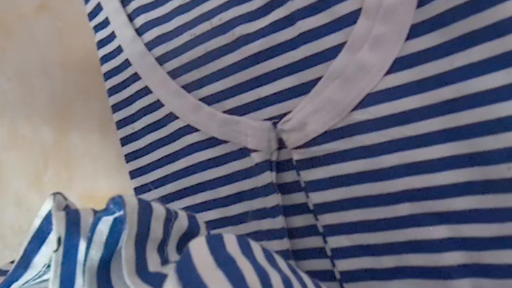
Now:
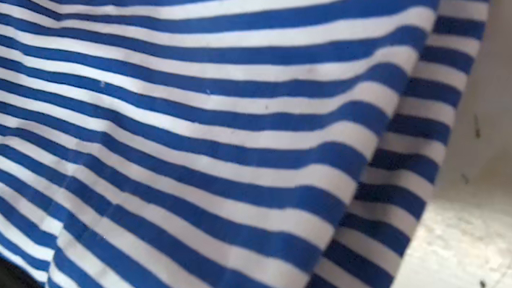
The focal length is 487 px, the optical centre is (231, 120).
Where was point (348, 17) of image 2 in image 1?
out of view
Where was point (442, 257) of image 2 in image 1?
out of view
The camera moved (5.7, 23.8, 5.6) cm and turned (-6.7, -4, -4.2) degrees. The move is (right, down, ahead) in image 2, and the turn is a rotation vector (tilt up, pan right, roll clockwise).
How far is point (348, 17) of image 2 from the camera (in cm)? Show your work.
In image 1: out of view, so can't triangulate
Depth by eye ≈ 13.2 cm
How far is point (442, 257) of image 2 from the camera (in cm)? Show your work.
In image 1: out of view, so can't triangulate
Depth by eye ≈ 14.4 cm
